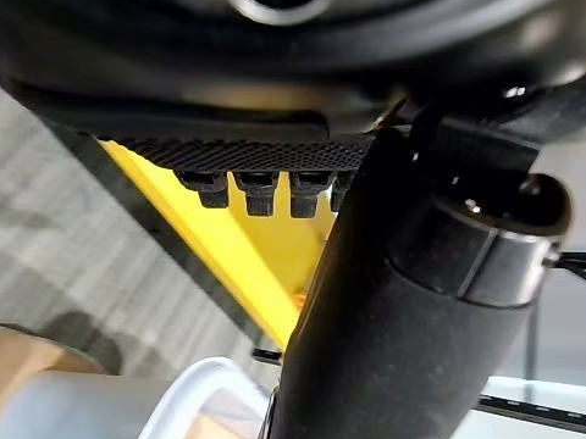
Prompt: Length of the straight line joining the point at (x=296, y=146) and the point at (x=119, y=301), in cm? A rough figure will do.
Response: Around 79 centimeters.

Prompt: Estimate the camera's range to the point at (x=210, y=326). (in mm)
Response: 987 millimeters, roughly.

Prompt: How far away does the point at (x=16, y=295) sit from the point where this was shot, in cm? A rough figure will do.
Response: Its depth is about 61 centimeters.

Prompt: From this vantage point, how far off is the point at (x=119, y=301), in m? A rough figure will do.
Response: 0.76 meters, roughly.

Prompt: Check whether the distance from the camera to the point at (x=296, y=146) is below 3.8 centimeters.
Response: no

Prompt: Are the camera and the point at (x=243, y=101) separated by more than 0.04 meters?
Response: yes

